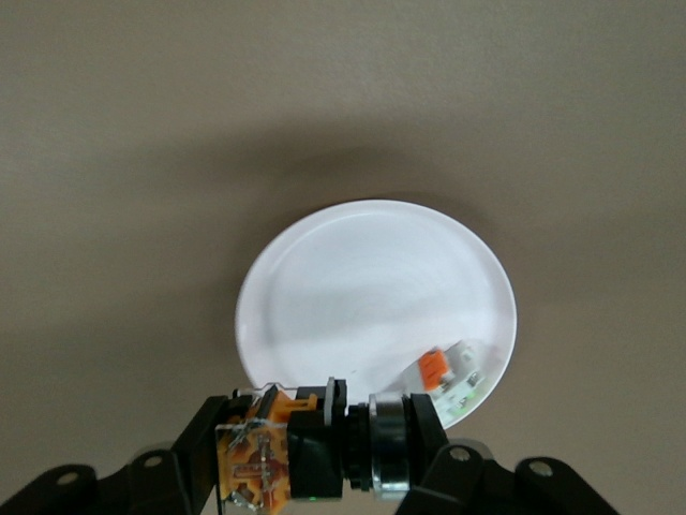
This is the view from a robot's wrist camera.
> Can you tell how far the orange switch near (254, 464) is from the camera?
13.0 cm
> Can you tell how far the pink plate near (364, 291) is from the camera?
28.3 cm
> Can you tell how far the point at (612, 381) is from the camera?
31.1 cm
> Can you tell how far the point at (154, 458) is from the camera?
11.0 cm
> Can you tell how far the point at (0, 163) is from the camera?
26.0 cm
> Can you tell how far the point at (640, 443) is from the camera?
33.1 cm
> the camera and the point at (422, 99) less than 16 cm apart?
no
